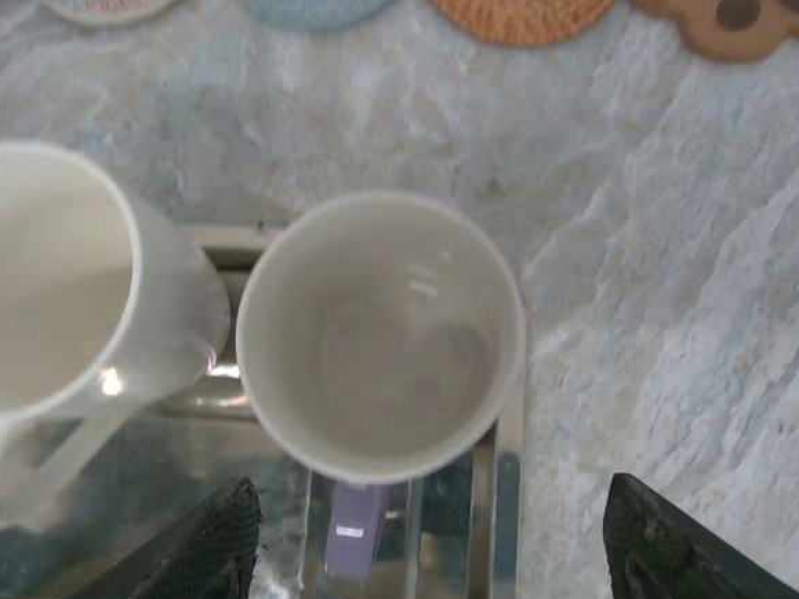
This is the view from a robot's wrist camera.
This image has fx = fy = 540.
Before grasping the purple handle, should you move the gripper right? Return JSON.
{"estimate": false}
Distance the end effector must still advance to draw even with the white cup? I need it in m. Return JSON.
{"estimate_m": 0.121}
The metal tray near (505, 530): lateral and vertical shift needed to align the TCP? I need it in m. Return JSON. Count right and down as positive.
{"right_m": 0.033, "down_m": 0.112}
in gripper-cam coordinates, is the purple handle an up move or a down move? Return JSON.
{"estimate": "down"}
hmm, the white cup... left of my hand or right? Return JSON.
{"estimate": "left"}
